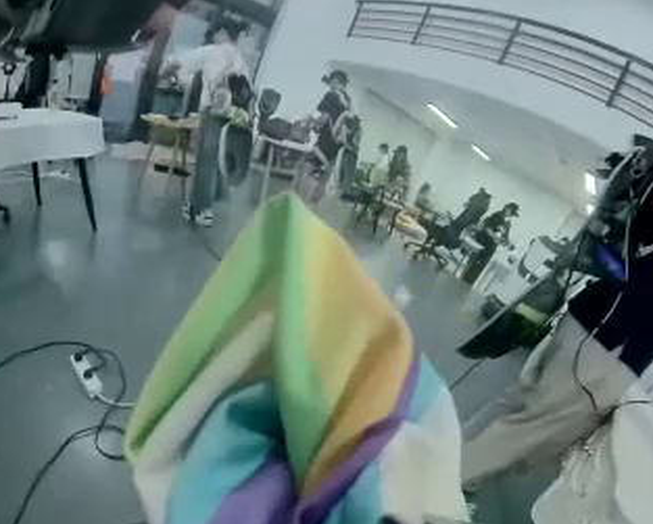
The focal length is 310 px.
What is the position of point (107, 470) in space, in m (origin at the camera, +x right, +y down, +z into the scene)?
(-0.706, 0.611, 0.716)

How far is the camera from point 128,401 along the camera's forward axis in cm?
97.9

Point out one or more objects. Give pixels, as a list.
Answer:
- striped clothing (278,454)

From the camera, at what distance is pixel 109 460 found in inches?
29.54

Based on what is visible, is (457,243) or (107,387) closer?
(107,387)

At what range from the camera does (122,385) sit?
3.397ft

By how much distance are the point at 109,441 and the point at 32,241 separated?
1696 millimetres

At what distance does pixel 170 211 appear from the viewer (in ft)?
9.242

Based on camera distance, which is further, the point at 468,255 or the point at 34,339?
the point at 468,255

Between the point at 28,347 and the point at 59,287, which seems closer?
the point at 28,347

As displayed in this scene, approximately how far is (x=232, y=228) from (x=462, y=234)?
3.495 metres

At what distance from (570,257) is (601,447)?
1.655 ft

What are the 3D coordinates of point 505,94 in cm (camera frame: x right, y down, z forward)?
(251.0, -251.8, 423.9)

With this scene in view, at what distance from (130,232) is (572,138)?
5368 mm

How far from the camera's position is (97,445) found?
776 mm

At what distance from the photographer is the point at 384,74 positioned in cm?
593.2

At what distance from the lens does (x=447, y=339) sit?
8.278 ft

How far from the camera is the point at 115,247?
1.960 m
